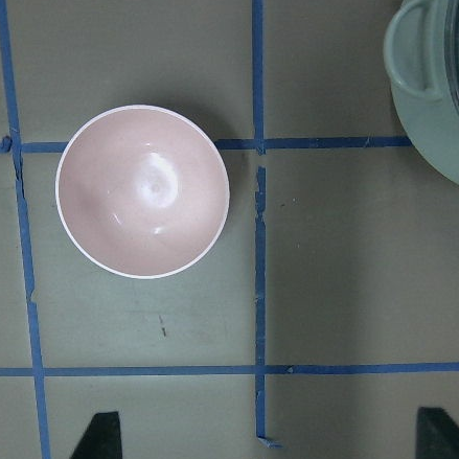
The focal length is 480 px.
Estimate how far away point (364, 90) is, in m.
0.462
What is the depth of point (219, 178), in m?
0.422
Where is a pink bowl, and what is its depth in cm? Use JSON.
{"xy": [142, 185], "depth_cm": 47.4}
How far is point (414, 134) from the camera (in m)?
0.427
